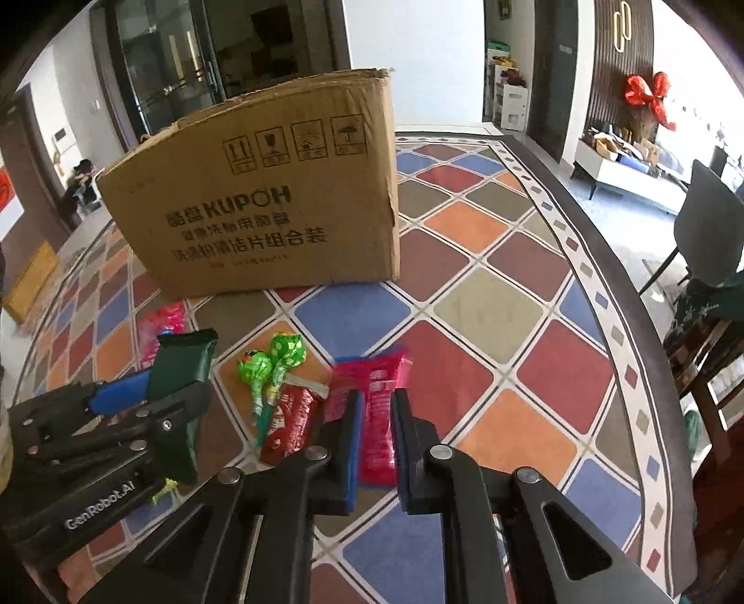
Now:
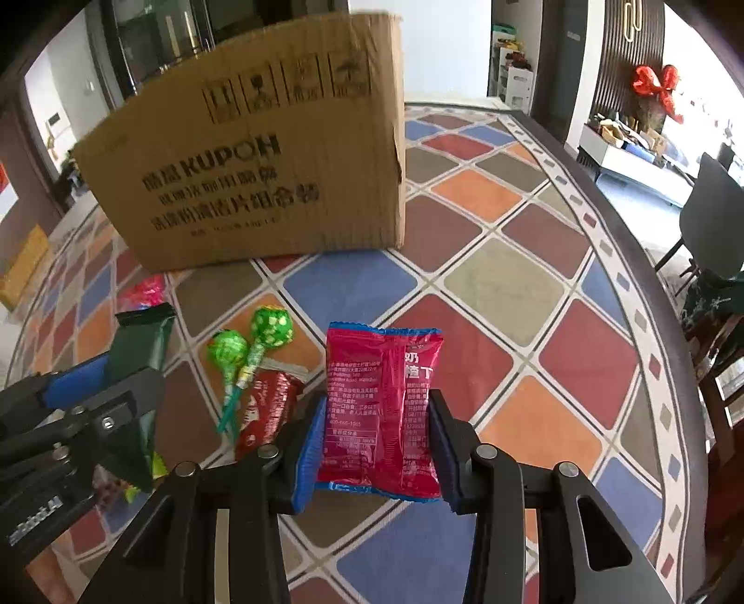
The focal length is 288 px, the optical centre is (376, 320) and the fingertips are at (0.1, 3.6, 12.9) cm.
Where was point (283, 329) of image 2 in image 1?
[300, 351]
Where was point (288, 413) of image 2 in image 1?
[310, 422]
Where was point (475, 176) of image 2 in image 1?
[465, 208]
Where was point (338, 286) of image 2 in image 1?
[342, 314]
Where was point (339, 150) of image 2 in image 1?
[341, 200]
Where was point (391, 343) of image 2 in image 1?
[388, 363]
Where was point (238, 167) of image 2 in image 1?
[255, 212]
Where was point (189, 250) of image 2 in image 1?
[209, 280]
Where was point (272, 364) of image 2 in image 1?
[297, 381]
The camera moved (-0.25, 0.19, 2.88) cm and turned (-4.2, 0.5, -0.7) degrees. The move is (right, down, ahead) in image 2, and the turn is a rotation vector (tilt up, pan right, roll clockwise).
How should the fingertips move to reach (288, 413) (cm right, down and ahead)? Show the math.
Match in image 1: (310, 422)
Lens distortion: too large to triangulate
Estimated depth ≈ 12.4 cm
Right of the camera ≈ -4.1 cm
Down from the camera ≈ 4.3 cm
Offset = (right, down, depth) - fingertips = (-4.1, 4.3, 12.4) - (0.1, 3.6, 12.9) = (-4.2, 0.7, -0.5) cm
If I closed now, would that point be between the fingertips? maybe
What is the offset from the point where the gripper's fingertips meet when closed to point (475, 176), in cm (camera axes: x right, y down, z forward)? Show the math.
Match in image 1: (465, 208)
Lens distortion: too large to triangulate
Estimated depth ≈ 24.3 cm
Right of the camera ≈ 9.7 cm
Down from the camera ≈ -14.1 cm
Offset = (right, down, depth) - fingertips = (9.7, -14.1, 24.3) - (0.1, 3.6, 12.9) = (9.6, -17.7, 11.4) cm
If I closed now, would that point be between the fingertips? no
